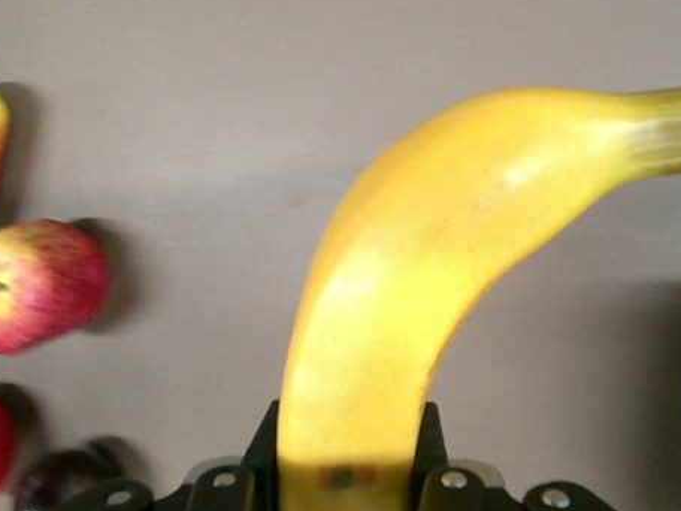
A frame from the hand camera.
[request] quick check: the dark plum seen at (63,480) or the banana seen at (459,259) closer to cam?
[reply] the banana
[request] which one closer to camera, pixel (439,32) or pixel (405,144)?
[reply] pixel (405,144)
[request] Can you tell me which is farther away, pixel (311,20) or pixel (336,345)?
[reply] pixel (311,20)
[request] If I'm looking through this camera, how far away is pixel (613,229)?
[reply] 11.4 inches
[request] Looking at this photo, what's the depth of pixel (190,211)?
[reply] 13.7 inches
[request] Is pixel (12,329) out past 5.1 inches from the camera? (yes/no)
[reply] yes
